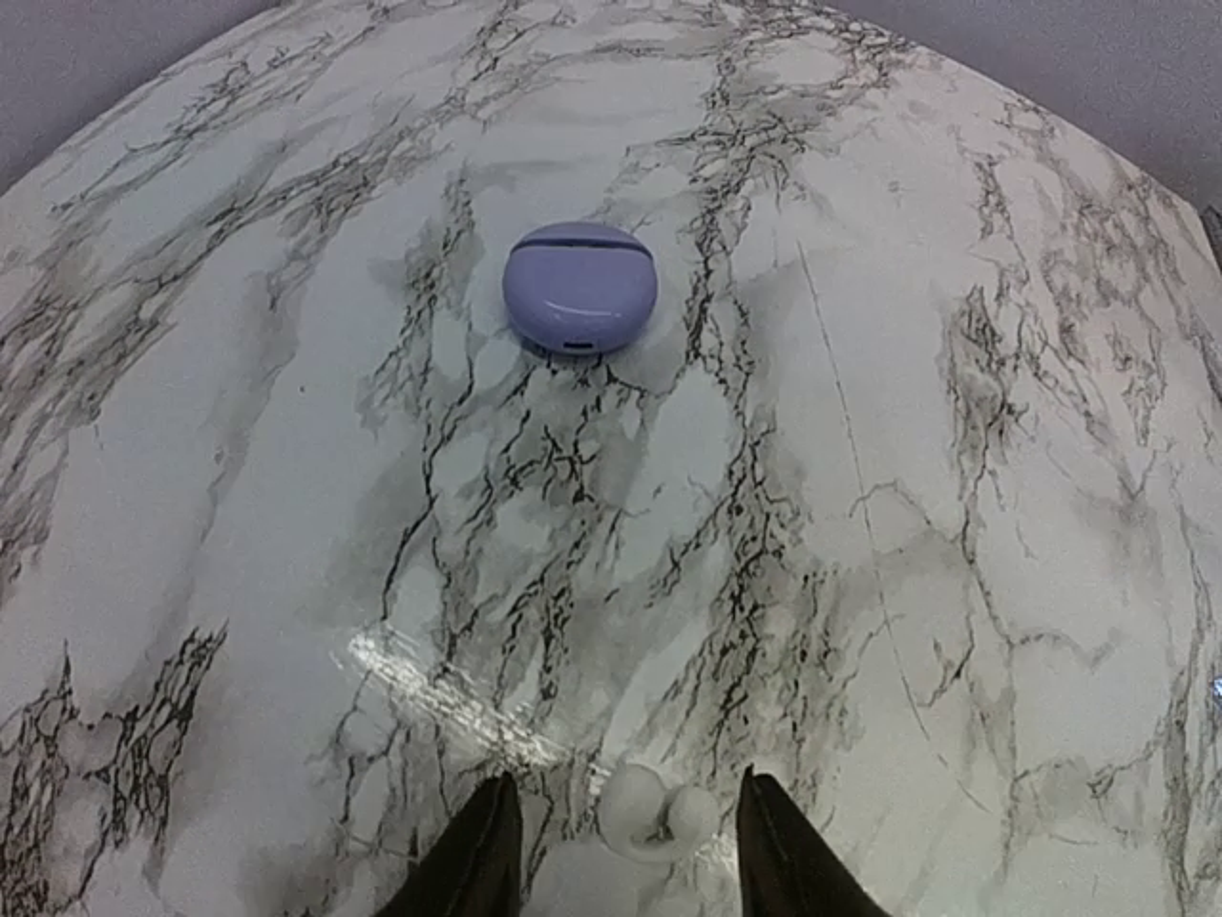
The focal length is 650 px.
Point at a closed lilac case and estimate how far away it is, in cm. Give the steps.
Location: (579, 287)
Edges: (503, 291), (657, 291)
Size in pixels = 657 - 503 = 154 px
Physical size: about 4.8 cm
Depth = focal length * physical size / size in pixels = 650 * 4.8 / 154 = 20.3 cm
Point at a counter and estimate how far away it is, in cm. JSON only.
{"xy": [917, 574], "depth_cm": 17.6}
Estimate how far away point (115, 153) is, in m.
0.243
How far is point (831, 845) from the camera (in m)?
0.138
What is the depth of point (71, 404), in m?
0.172
